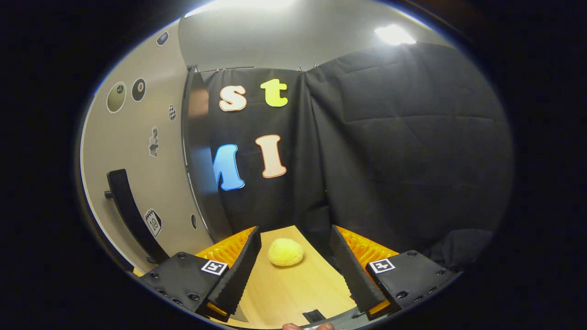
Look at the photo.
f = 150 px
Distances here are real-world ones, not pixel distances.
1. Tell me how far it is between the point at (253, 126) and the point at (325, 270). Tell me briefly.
Somewhere around 1009 millimetres.
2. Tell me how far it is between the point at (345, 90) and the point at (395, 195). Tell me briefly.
Close to 773 millimetres.
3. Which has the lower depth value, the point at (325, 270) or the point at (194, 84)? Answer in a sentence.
Pretty sure it's the point at (194, 84).
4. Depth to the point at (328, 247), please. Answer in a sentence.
The depth is 948 millimetres.
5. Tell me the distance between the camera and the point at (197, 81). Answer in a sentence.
That's 350 millimetres.
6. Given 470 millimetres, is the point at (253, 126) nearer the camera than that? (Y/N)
N.
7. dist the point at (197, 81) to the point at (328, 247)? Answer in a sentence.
That's roughly 1338 millimetres.
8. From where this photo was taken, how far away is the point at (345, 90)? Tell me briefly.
Depth: 789 millimetres.
